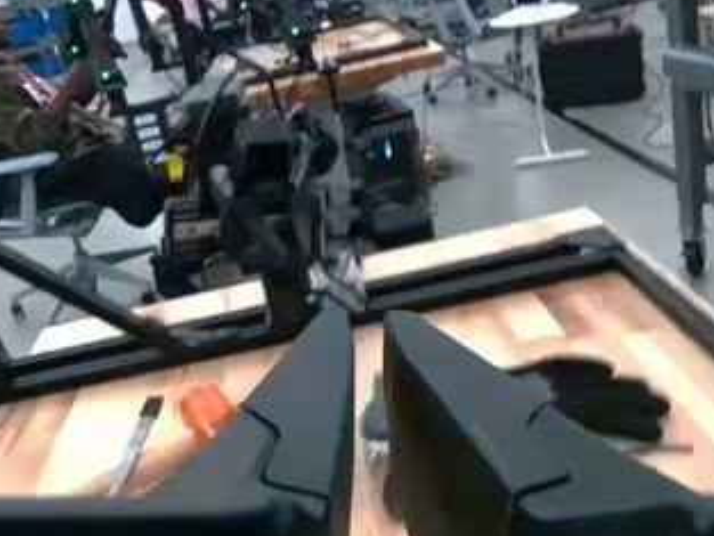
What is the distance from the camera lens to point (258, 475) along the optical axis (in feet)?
0.200

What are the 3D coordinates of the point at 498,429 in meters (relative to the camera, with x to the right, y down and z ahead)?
(0.013, 0.015, 0.071)

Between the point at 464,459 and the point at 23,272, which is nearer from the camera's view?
the point at 464,459

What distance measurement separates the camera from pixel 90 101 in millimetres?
2830

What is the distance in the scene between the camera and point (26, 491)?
69.2 cm

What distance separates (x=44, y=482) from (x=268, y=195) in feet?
1.158

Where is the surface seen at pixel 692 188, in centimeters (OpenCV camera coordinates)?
(99.5, -24.3, 228.6)

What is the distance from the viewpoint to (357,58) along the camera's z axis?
2417mm

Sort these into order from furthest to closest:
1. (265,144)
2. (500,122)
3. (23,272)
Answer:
(500,122) → (23,272) → (265,144)

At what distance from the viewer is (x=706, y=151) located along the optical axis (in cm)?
224.4

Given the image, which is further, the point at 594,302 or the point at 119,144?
the point at 119,144

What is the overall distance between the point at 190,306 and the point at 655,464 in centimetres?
59.4

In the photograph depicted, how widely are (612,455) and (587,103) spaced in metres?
4.759

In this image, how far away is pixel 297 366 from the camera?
3.31 inches

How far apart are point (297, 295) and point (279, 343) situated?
6.4 centimetres

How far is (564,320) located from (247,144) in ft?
1.236

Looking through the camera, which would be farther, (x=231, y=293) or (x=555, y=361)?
(x=231, y=293)

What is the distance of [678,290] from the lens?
772 millimetres

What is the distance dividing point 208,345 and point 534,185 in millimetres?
2817

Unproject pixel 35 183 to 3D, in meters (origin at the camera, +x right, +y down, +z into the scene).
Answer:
(-1.290, -0.338, 2.828)

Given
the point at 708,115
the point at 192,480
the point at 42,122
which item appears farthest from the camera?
the point at 42,122

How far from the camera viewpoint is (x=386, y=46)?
8.279 feet

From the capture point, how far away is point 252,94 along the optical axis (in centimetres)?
228.5
